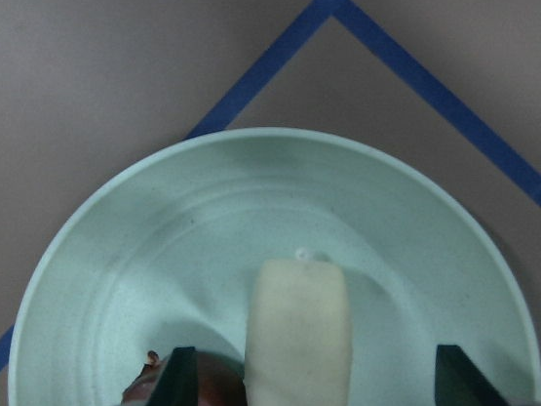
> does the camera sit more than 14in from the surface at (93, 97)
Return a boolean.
False
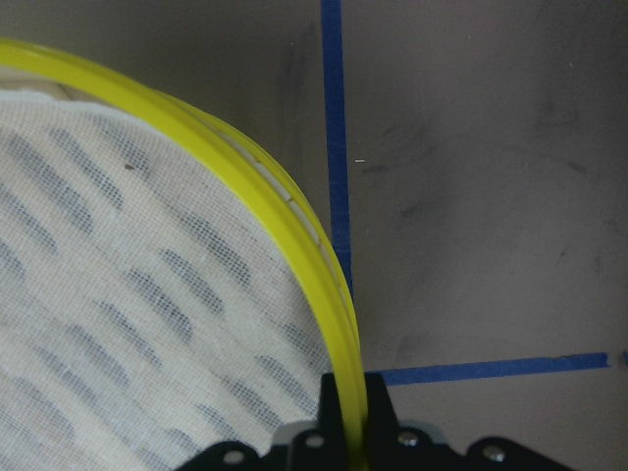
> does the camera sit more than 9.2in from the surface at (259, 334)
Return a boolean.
False
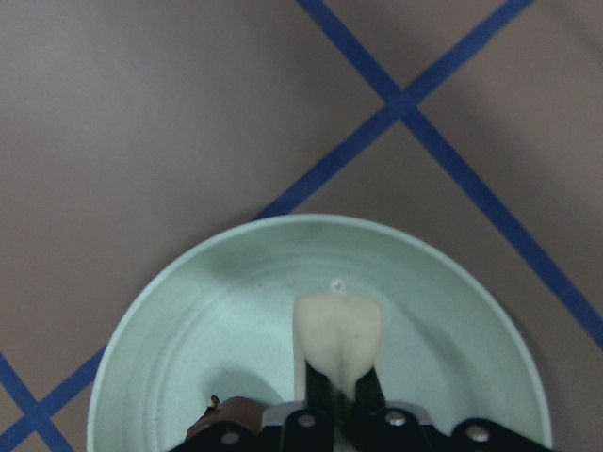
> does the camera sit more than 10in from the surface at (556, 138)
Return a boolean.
False
